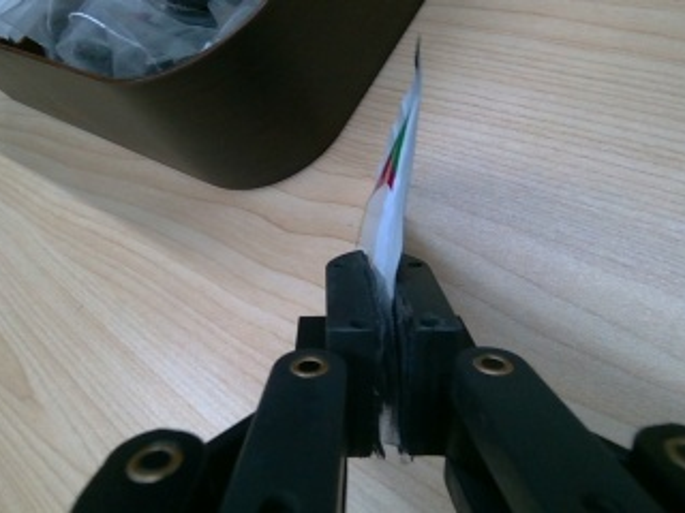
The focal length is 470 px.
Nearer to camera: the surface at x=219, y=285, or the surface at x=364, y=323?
surface at x=364, y=323

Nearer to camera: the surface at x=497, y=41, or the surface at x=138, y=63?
surface at x=138, y=63

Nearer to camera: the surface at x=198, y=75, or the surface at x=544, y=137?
surface at x=198, y=75

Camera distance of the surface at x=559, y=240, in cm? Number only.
14.3

